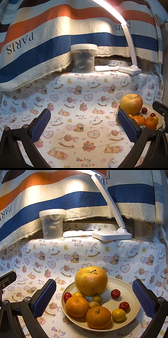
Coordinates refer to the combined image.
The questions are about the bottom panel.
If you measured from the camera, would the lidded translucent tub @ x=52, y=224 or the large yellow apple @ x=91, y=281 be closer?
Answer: large yellow apple
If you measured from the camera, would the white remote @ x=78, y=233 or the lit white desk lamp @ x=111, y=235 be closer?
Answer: lit white desk lamp
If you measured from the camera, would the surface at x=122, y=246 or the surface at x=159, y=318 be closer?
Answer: surface at x=159, y=318
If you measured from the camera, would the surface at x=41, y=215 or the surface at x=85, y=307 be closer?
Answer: surface at x=85, y=307
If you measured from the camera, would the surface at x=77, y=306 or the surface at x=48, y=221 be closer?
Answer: surface at x=77, y=306
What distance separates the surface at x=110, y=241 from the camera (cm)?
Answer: 27.6
